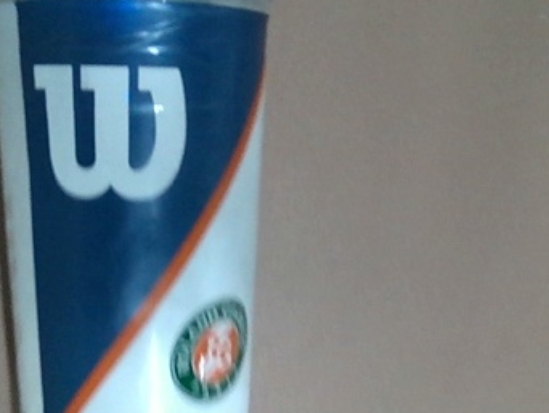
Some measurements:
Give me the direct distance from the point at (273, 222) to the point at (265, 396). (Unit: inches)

3.0

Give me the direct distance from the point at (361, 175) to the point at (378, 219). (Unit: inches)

0.8

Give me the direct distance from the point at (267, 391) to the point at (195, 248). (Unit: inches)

4.6

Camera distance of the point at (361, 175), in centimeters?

24.9

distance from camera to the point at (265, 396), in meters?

0.261

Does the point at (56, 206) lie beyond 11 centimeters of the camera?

Yes

